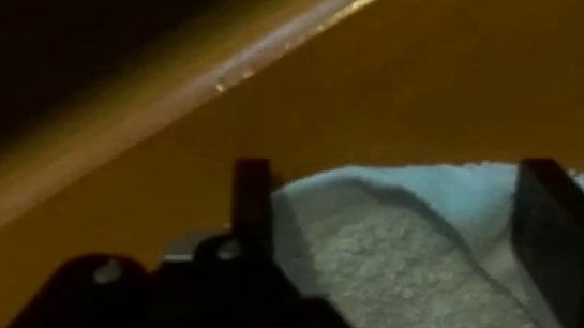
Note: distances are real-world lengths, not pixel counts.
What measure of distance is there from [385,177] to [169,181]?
0.160ft

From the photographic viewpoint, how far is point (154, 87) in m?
0.181

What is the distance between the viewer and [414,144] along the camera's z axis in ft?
0.591

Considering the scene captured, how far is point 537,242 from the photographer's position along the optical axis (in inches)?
6.26

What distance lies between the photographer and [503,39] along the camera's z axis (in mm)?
171

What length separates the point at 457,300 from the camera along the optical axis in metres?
0.188

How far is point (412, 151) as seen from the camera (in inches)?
7.13

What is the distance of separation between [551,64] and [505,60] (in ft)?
0.034

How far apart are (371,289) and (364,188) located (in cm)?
2.6

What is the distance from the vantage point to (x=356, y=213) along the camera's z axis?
0.177m

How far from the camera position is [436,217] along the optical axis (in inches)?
6.99

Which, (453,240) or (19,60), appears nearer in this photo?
(453,240)

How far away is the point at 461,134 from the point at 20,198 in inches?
4.02

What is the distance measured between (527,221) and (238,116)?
2.55 inches

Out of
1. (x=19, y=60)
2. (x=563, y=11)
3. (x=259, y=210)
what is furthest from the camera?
(x=19, y=60)

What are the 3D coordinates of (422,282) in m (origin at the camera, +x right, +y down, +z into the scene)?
(0.030, 0.027, 0.185)

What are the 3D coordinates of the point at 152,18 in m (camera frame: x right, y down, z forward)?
(-0.076, -0.079, 0.419)

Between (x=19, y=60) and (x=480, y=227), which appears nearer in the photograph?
(x=480, y=227)

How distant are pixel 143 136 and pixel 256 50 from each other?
32 millimetres

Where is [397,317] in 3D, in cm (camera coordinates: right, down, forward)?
(2.4, 3.6, 18.9)

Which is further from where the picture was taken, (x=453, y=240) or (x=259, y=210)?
(x=453, y=240)

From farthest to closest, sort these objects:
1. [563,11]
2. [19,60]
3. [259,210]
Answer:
[19,60]
[563,11]
[259,210]

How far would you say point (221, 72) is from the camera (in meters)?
0.175
